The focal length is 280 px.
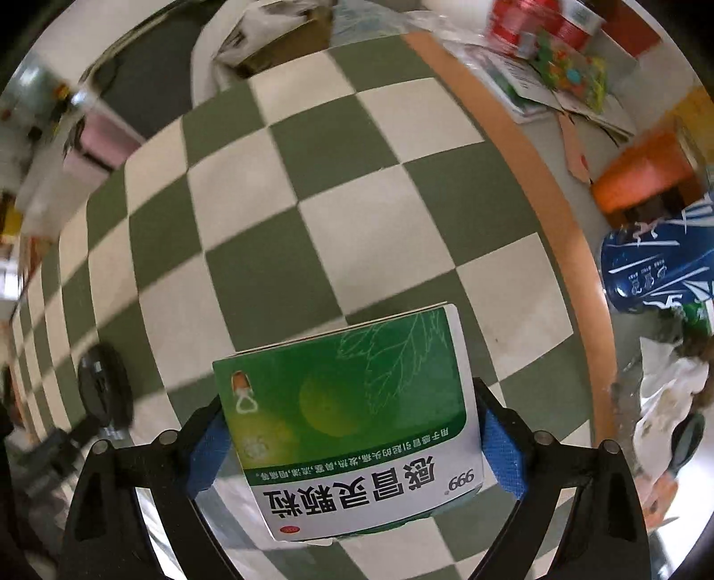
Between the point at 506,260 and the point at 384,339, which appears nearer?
the point at 384,339

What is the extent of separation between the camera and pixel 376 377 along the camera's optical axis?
0.084 m

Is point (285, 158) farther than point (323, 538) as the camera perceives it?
Yes

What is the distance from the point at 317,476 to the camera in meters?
0.077

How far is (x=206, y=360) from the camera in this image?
0.517ft

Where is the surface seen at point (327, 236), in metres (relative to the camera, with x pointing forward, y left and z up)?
(0.159, 0.016, 0.039)

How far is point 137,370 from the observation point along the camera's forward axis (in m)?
0.159

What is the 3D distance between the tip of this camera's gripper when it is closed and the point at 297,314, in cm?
5.3

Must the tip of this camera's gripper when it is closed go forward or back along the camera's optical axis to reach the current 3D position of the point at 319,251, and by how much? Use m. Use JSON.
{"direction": "forward", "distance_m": 0.030}

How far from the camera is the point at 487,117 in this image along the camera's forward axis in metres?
0.160

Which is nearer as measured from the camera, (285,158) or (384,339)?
(384,339)

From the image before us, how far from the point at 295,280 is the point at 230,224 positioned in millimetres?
61

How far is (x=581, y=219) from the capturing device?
0.149 metres

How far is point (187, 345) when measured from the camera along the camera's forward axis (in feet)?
0.521

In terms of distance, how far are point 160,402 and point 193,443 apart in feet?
0.447

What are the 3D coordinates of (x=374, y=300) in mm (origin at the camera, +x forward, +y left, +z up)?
(156, -11, 1)

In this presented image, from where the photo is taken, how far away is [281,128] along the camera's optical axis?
0.166 meters

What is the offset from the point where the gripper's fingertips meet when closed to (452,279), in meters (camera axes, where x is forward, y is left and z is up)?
(0.026, -0.057, 0.050)

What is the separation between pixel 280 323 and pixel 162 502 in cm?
12.2

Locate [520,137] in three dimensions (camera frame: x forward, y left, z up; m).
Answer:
(0.157, -0.130, 0.129)

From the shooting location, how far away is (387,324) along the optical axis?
8.6 centimetres

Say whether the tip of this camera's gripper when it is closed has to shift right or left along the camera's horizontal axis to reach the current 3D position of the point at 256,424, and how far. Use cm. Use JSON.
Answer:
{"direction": "left", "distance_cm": 3.2}

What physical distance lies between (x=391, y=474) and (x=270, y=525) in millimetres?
50

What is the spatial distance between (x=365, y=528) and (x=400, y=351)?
2.70 inches

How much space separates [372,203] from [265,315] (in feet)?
0.305
